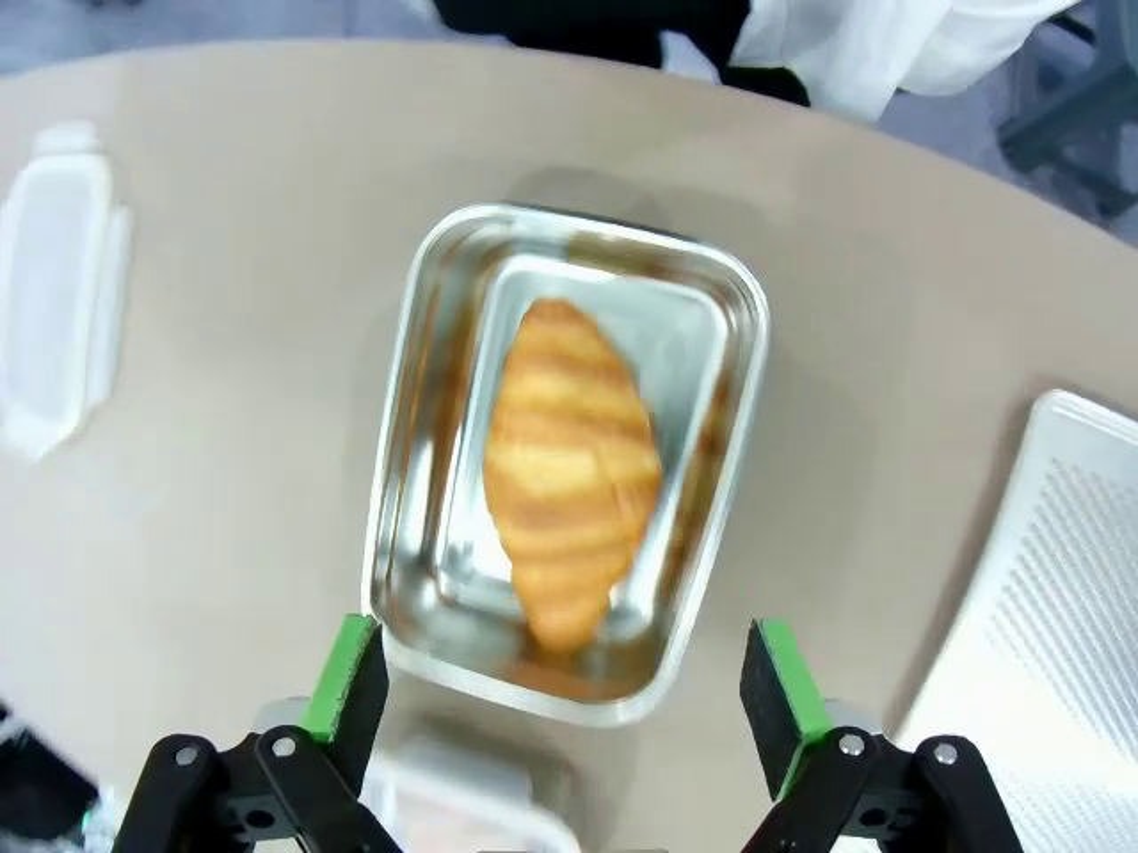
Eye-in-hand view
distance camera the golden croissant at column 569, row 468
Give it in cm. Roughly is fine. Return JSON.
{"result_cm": 23}

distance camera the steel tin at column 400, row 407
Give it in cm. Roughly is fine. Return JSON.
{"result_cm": 24}

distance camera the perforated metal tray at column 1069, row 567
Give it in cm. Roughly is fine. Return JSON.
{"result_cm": 24}

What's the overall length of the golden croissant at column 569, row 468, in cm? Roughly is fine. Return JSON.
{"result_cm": 13}

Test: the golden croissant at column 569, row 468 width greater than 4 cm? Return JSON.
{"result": true}

